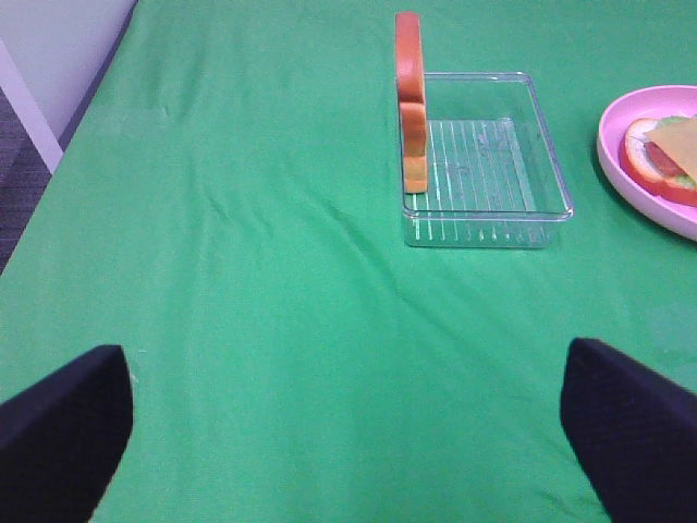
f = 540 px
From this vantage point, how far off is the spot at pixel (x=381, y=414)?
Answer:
Roughly 0.364m from the viewpoint.
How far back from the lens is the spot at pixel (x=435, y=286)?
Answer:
0.430m.
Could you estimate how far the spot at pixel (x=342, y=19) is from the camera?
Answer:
Depth: 0.696m.
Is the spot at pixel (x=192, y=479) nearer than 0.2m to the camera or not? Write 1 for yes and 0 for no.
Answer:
0
